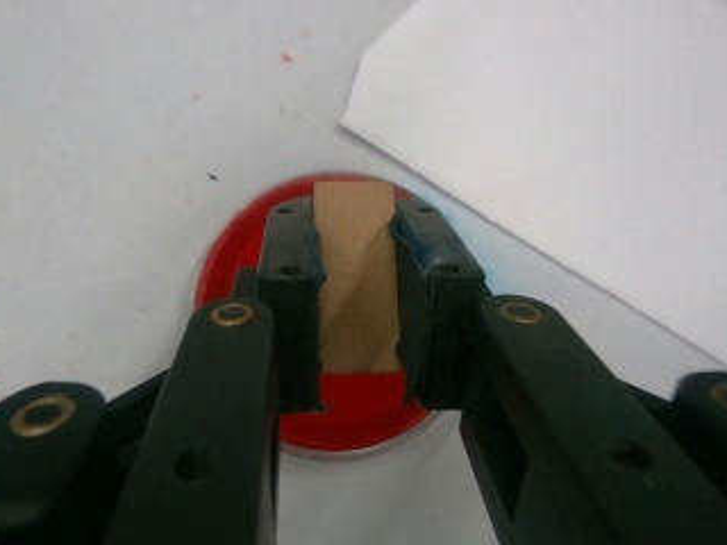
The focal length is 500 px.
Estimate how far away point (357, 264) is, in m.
0.10
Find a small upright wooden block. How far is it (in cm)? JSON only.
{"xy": [360, 307], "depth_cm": 10.0}
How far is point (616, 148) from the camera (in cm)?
15.6
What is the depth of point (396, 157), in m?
0.16
